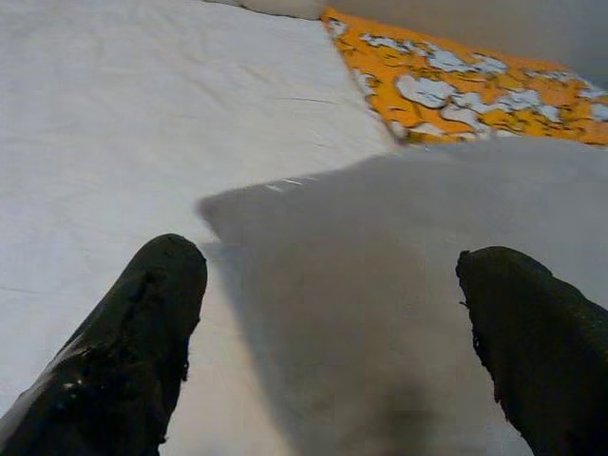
**Question:** How do the spot at pixel (24, 195) and the spot at pixel (211, 57) compare, which is closer to the camera?
(A) the spot at pixel (211, 57)
(B) the spot at pixel (24, 195)
**Answer:** B

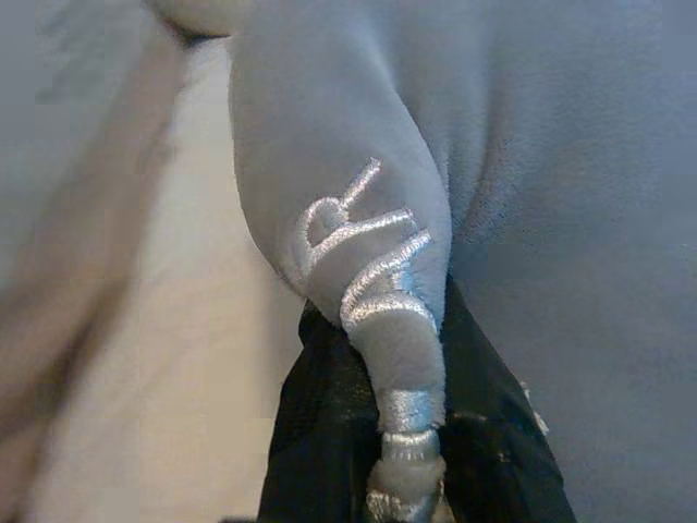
**Question:** How do the spot at pixel (51, 83) and the spot at pixel (431, 182) compare, which is closer to the camera?
(A) the spot at pixel (51, 83)
(B) the spot at pixel (431, 182)
**Answer:** B

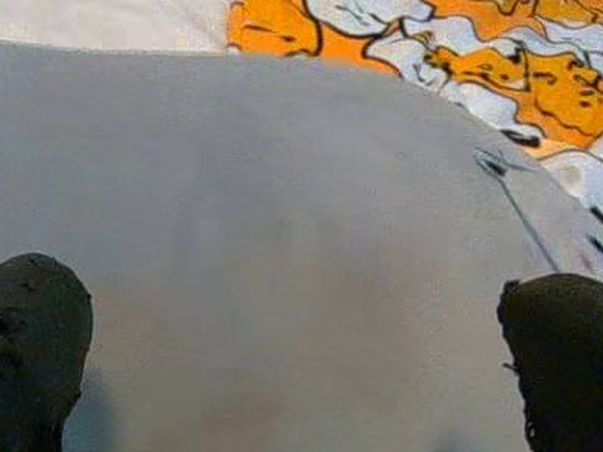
**Question:** How do the spot at pixel (207, 290) and the spot at pixel (470, 5) compare, which is closer to the camera?
(A) the spot at pixel (207, 290)
(B) the spot at pixel (470, 5)
**Answer:** A

